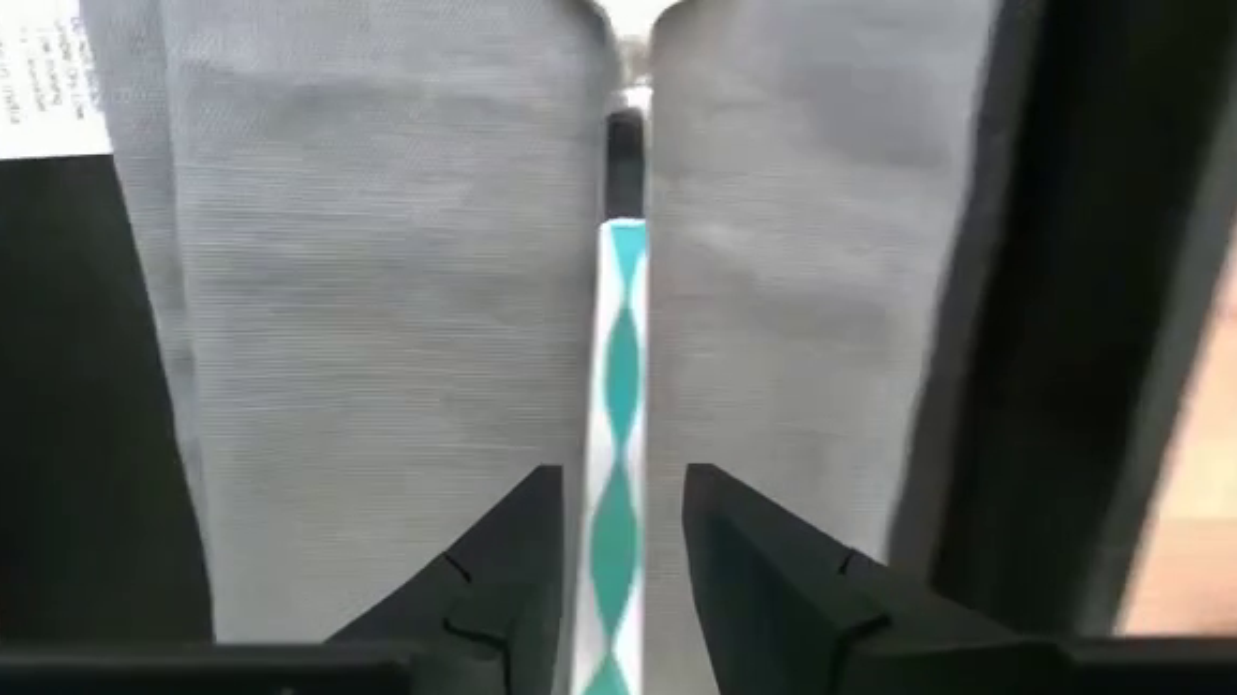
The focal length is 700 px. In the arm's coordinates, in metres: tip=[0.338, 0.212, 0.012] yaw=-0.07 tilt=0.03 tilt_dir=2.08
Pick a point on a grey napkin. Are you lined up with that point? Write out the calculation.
Grey napkin: pixel (389, 121)
Going straight down, the gripper lands at: (639, 492)
Offset right in the picture ≈ -0.038 m
Offset up in the picture ≈ 0.056 m
Picture right, in the arm's axes = (cos(yaw), sin(yaw)) = (cos(-0.07), sin(-0.07)) = (0.998, -0.070)
Picture up, in the arm's axes = (-sin(yaw), cos(yaw)) = (0.070, 0.998)
Move = offset right * picture right + offset up * picture up = -0.038 * (0.998, -0.070) + 0.056 * (0.070, 0.998) = (-0.034, 0.059) m
Target = tip + move = (0.338, 0.212) + (-0.034, 0.059) = (0.304, 0.271) m
Distance to move = sqrt((-0.034)^2 + 0.059^2) = 0.068 m
Lined up (within 0.02 m)? 0.068 >= 0.02, so no
